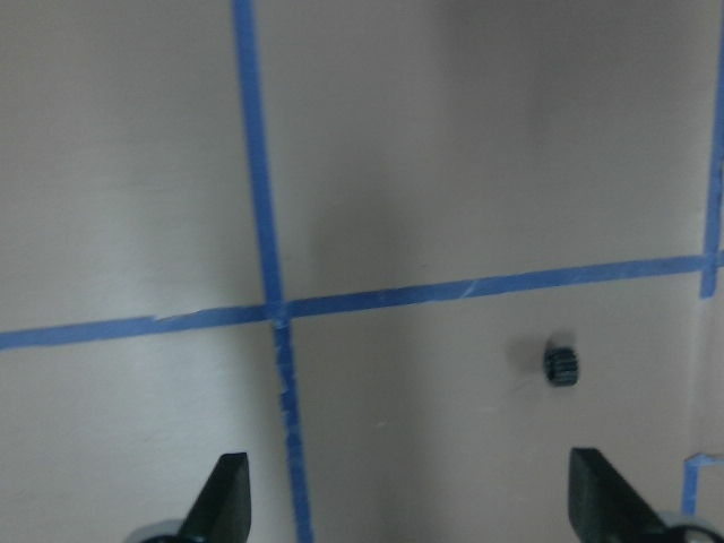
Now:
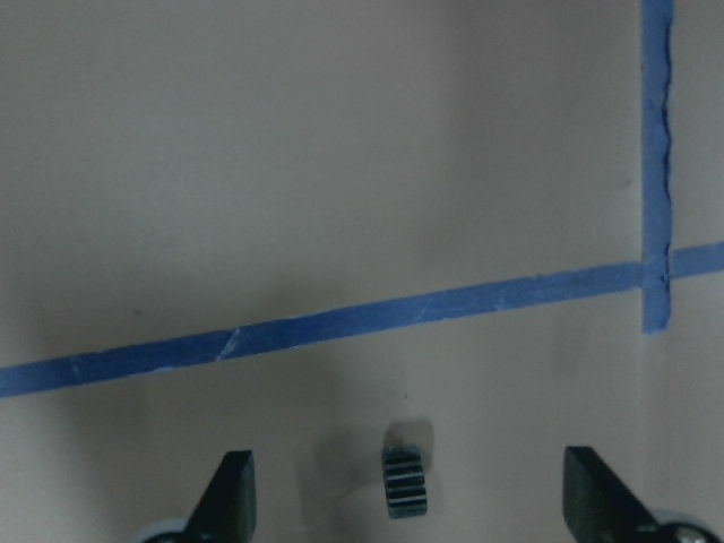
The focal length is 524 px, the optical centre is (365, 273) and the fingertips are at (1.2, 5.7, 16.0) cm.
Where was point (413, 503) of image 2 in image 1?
[569, 376]
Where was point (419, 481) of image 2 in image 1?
[574, 363]
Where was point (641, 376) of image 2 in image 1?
[698, 323]
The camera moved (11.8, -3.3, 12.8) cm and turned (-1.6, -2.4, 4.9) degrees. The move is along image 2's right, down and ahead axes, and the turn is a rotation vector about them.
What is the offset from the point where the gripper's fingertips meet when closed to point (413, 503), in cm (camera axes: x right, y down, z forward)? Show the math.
In image 1: (569, 376)
Lens distortion: small
Corrected for the turn = (569, 376) rotated by (1.6, 2.4, -4.9) degrees = (601, 344)
Parallax in x = 601 − 413 = 188 px
Pixels from centre = 601 − 365 = 236 px
Depth = (focal length × move right − pixels from centre × move ahead) / parallax = (524 × 11.8 − 236 × 12.8) / 188 = (6183.2 − 3020.8) / 188 = 3162.4 / 188 = 16.8 cm
Right of the camera = (x − centre x) × depth / focal length = (413 − 365) × 16.8 / 524 = 1.5 cm
Down from the camera = (y − centre y) × depth / focal length = (503 − 273) × 16.8 / 524 = 7.4 cm
Offset = (right, down, depth) − fingertips = (1.5, 7.4, 16.8) − (1.2, 5.7, 16.0) = (0.3, 1.7, 0.8) cm
Between the fingers? maybe
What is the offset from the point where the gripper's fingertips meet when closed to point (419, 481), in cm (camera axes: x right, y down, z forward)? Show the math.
In image 1: (574, 363)
Lens distortion: small
Corrected for the turn = (574, 363) rotated by (1.6, 2.4, -4.9) degrees = (605, 330)
Parallax in x = 605 − 419 = 186 px
Pixels from centre = 605 − 365 = 240 px
Depth = (focal length × move right − pixels from centre × move ahead) / parallax = (524 × 11.8 − 240 × 12.8) / 186 = (6183.2 − 3072) / 186 = 3111.2 / 186 = 16.7 cm
Right of the camera = (x − centre x) × depth / focal length = (419 − 365) × 16.7 / 524 = 1.7 cm
Down from the camera = (y − centre y) × depth / focal length = (481 − 273) × 16.7 / 524 = 6.6 cm
Offset = (right, down, depth) − fingertips = (1.7, 6.6, 16.7) − (1.2, 5.7, 16.0) = (0.5, 0.9, 0.7) cm
Between the fingers? maybe
